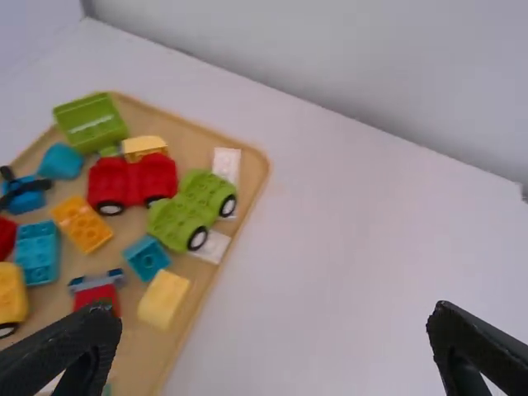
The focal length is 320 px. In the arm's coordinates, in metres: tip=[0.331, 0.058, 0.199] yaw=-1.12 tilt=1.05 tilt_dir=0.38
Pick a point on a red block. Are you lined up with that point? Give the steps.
Red block: pixel (8, 227)
Going straight down, the gripper lands at: (240, 382)
Offset right in the picture ≈ -0.232 m
Offset up in the picture ≈ 0.127 m
Picture right, in the arm's axes = (cos(yaw), sin(yaw)) = (cos(-1.12), sin(-1.12)) = (0.436, -0.900)
Picture up, in the arm's axes = (-sin(yaw), cos(yaw)) = (0.900, 0.436)
Move = offset right * picture right + offset up * picture up = -0.232 * (0.436, -0.900) + 0.127 * (0.900, 0.436) = (0.013, 0.264) m
Goal = tip + move = (0.331, 0.058) + (0.013, 0.264) = (0.344, 0.322) m
Length of the move = sqrt(0.013^2 + 0.264^2) = 0.264 m
Lined up (within 0.02 m)? 0.264 >= 0.02, so no
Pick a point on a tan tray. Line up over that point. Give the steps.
Tan tray: pixel (147, 351)
Going straight down, the gripper lands at: (240, 382)
Offset right in the picture ≈ -0.086 m
Offset up in the picture ≈ 0.024 m
Picture right, in the arm's axes = (cos(yaw), sin(yaw)) = (cos(-1.12), sin(-1.12)) = (0.436, -0.900)
Picture up, in the arm's axes = (-sin(yaw), cos(yaw)) = (0.900, 0.436)
Move = offset right * picture right + offset up * picture up = -0.086 * (0.436, -0.900) + 0.024 * (0.900, 0.436) = (-0.016, 0.088) m
Goal = tip + move = (0.331, 0.058) + (-0.016, 0.088) = (0.315, 0.146) m
Length of the move = sqrt((-0.016)^2 + 0.088^2) = 0.089 m
Lined up before the move (within 0.02 m)? 0.089 >= 0.02, so no
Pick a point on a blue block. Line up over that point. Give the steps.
Blue block: pixel (145, 256)
Going straight down, the gripper lands at: (240, 382)
Offset right in the picture ≈ -0.098 m
Offset up in the picture ≈ 0.104 m
Picture right, in the arm's axes = (cos(yaw), sin(yaw)) = (cos(-1.12), sin(-1.12)) = (0.436, -0.900)
Picture up, in the arm's axes = (-sin(yaw), cos(yaw)) = (0.900, 0.436)
Move = offset right * picture right + offset up * picture up = -0.098 * (0.436, -0.900) + 0.104 * (0.900, 0.436) = (0.051, 0.134) m
Goal = tip + move = (0.331, 0.058) + (0.051, 0.134) = (0.382, 0.192) m
Length of the move = sqrt(0.051^2 + 0.134^2) = 0.143 m
Lined up before the move (within 0.02 m)? 0.143 >= 0.02, so no
